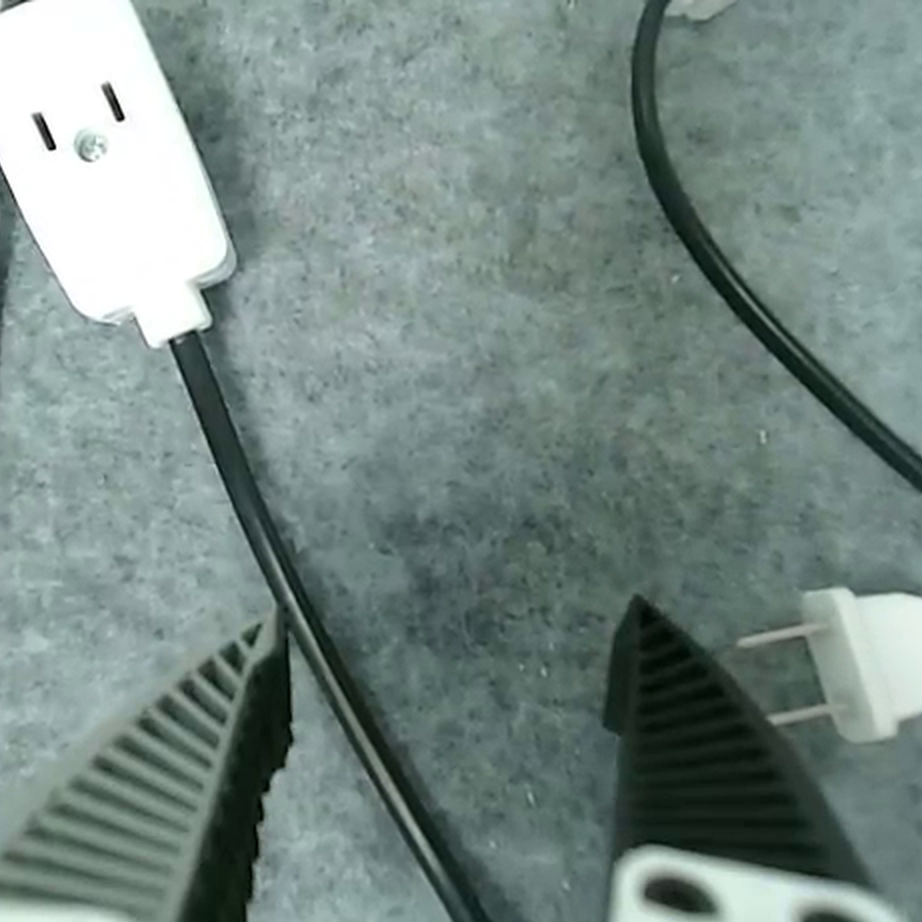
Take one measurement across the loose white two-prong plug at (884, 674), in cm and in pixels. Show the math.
True span ≈ 2.2 cm
Endpoints: (883, 739), (886, 595)
Span in the image = √((886 − 883)² + (739 − 595)²) = 144 px
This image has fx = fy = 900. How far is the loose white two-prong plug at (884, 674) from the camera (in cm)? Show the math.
Distance = focal length × true span / span in the image = 900 × 2.2 / 144 = 13.8 cm
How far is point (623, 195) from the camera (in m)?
0.165
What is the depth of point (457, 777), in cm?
15.3
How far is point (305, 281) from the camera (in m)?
0.165
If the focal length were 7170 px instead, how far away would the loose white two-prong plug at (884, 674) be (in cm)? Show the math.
Distance = focal length × true span / span in the image = 7170 × 2.2 / 144 = 109.5 cm
